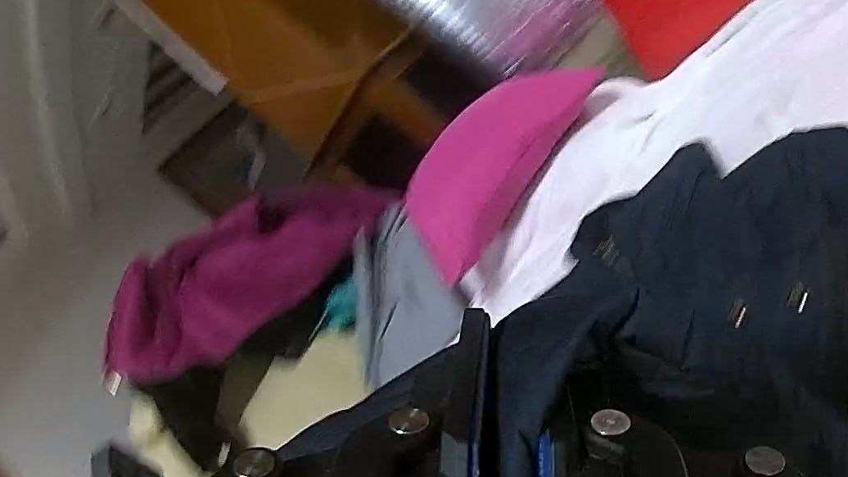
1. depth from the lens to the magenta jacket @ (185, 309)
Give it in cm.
84.6 cm.
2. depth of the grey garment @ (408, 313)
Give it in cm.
89.8 cm.
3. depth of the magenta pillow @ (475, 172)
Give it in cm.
76.1 cm.
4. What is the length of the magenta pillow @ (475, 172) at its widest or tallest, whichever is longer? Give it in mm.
331 mm.
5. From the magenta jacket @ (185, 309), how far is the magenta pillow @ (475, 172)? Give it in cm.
65.4 cm.
